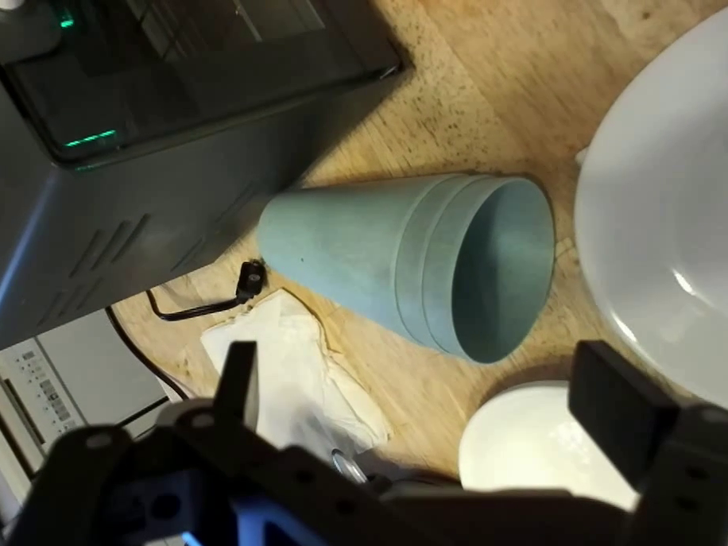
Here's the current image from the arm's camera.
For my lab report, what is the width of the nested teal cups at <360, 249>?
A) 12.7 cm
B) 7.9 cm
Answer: B) 7.9 cm
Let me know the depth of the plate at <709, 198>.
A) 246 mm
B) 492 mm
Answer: A) 246 mm
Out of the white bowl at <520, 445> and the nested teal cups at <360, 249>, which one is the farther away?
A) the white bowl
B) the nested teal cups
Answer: A) the white bowl
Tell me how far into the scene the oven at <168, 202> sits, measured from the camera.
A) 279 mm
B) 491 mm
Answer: A) 279 mm
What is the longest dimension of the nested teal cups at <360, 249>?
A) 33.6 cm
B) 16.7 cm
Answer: B) 16.7 cm
